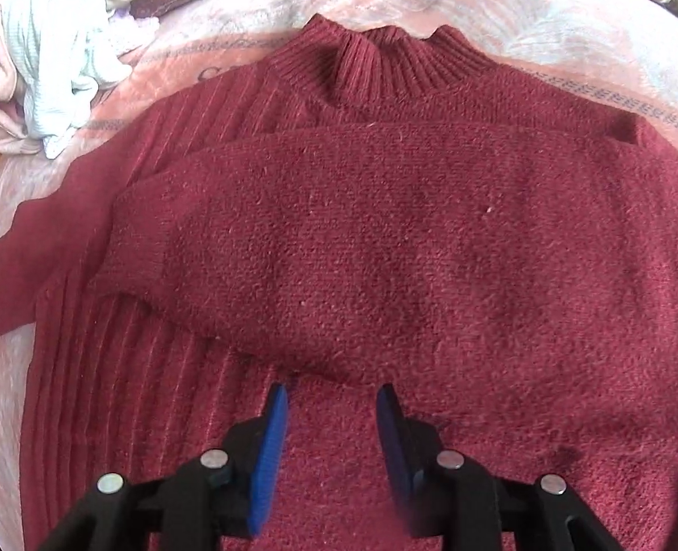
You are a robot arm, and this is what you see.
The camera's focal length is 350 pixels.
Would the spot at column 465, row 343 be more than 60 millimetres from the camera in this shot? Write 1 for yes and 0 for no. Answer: 1
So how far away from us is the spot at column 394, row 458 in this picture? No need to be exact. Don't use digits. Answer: eighty-three millimetres
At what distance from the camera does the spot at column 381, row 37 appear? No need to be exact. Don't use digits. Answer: two hundred seven millimetres
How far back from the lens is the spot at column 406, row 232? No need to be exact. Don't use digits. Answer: one hundred fifty-six millimetres
